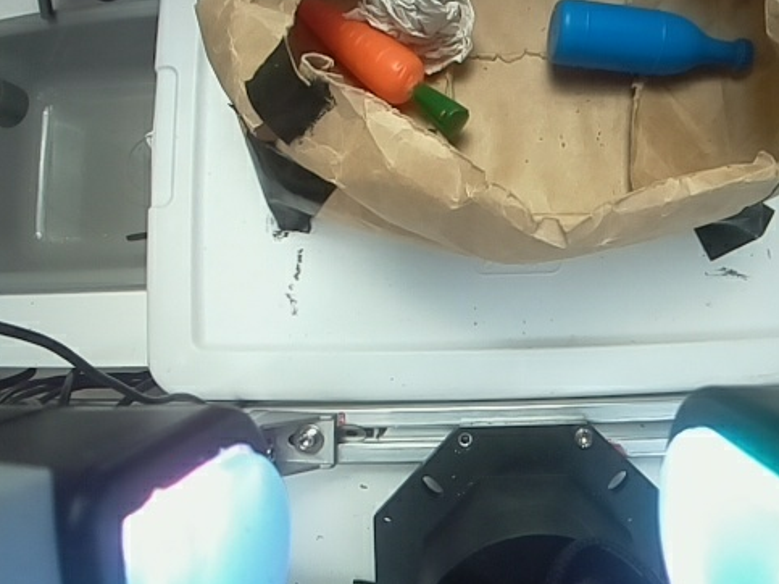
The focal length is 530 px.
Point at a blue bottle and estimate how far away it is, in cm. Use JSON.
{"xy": [641, 37], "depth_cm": 26.8}
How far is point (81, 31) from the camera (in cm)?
33.3
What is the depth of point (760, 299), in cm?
28.3
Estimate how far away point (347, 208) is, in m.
0.200
